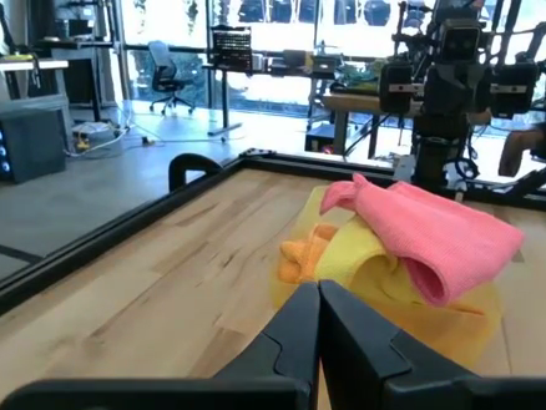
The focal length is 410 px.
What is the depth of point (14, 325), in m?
0.366
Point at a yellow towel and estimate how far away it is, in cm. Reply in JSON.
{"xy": [455, 329], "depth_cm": 31.1}
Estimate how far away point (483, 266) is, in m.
0.295
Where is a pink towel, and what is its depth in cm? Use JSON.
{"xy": [455, 247], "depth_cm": 28.8}
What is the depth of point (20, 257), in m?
2.126
